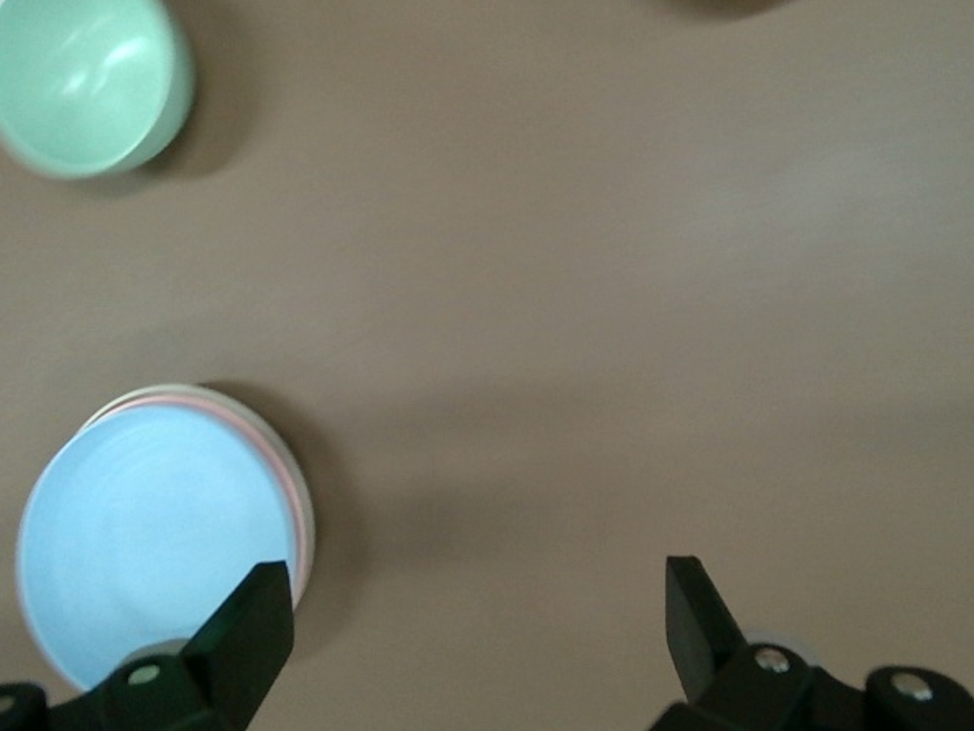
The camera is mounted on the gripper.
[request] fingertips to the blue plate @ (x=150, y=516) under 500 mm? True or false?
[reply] True
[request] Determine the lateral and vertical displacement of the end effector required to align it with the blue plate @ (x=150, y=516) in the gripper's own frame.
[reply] Left 238 mm and down 90 mm
